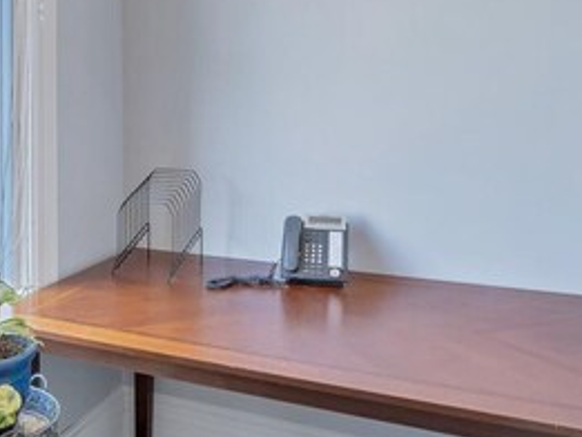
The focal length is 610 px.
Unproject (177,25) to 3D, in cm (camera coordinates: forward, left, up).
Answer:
(202, 40, 67)

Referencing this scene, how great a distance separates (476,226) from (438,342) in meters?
0.52

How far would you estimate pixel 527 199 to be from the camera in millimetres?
1867

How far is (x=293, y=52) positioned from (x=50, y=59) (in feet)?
2.53

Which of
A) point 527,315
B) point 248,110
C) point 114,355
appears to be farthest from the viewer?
point 248,110

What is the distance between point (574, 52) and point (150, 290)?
135 cm

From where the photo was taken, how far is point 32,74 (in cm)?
163

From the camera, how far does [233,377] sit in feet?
4.45

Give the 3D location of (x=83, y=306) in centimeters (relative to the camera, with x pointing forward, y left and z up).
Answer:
(163, 56, -23)

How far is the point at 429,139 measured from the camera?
1899 millimetres

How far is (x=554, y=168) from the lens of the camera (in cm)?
183

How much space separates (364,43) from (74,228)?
3.57 feet

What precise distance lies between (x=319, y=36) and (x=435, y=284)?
2.71 feet

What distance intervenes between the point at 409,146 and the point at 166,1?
3.11 ft

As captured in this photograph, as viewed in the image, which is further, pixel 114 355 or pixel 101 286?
pixel 101 286

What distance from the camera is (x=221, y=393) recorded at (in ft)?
7.15

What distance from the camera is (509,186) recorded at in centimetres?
187

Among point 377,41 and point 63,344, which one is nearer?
point 63,344

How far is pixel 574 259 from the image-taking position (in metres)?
1.87

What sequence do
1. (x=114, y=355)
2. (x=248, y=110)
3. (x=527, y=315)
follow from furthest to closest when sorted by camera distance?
(x=248, y=110) → (x=527, y=315) → (x=114, y=355)

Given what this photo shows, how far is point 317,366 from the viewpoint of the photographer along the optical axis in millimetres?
1355

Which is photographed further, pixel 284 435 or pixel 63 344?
pixel 284 435

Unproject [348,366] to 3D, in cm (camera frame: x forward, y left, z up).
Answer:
(136, -11, -29)
